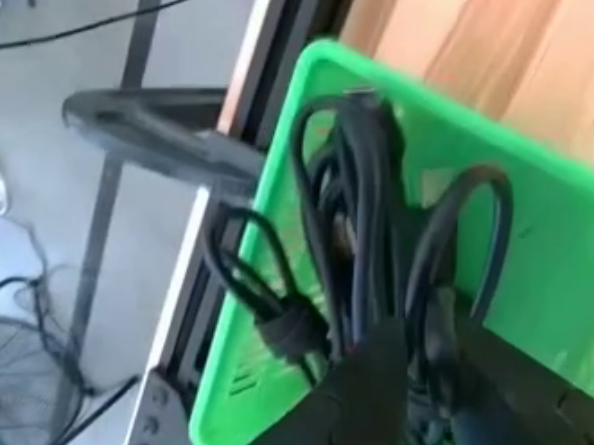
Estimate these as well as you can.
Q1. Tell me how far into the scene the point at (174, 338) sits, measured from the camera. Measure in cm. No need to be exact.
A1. About 27 cm

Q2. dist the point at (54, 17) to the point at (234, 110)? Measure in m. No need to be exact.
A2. About 1.65 m

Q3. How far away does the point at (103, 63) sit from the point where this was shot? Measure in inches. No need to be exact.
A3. About 63 in

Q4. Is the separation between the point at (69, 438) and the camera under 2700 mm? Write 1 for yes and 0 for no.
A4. 1

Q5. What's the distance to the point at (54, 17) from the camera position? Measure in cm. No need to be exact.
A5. About 167 cm

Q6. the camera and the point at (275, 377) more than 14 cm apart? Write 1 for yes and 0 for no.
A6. 1

